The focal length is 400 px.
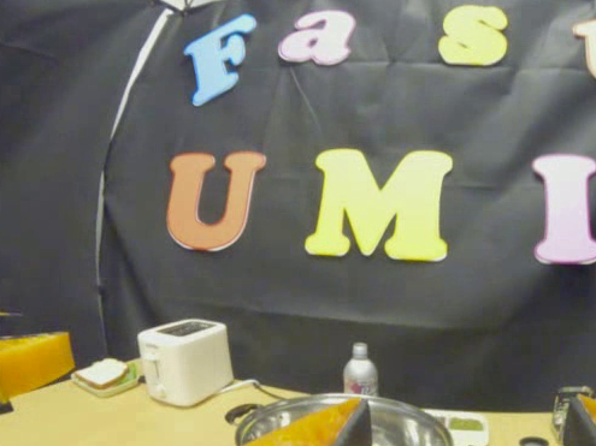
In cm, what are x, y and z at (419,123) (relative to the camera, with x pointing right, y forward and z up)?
(30.4, 97.0, 30.7)

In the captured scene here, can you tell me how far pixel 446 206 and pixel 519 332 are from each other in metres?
0.40

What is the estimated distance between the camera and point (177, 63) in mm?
1199

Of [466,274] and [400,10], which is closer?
[466,274]

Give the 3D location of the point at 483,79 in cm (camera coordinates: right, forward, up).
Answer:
(46.6, 91.7, 46.6)

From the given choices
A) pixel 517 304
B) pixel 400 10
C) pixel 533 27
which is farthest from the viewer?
pixel 400 10

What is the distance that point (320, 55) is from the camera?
1.11m

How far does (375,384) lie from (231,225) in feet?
2.06

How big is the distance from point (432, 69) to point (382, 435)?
1.02 m

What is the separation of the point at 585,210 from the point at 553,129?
269mm

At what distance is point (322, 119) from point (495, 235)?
23.54 inches

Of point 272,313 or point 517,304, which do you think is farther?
point 272,313

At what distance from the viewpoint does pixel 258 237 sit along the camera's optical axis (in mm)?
1057

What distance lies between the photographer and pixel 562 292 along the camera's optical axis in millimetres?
719

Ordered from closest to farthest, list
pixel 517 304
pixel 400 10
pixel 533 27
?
pixel 517 304
pixel 533 27
pixel 400 10

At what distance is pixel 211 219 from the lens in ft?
3.60

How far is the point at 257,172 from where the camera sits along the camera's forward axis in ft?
3.57

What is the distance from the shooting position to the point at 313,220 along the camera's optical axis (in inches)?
40.75

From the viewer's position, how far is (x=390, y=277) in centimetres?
92.0

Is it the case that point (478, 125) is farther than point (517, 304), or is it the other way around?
point (478, 125)

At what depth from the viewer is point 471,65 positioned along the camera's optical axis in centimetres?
94.4

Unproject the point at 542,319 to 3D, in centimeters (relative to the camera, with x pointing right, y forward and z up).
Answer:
(55.0, 73.4, -25.5)

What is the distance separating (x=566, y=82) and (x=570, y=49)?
16.1 cm
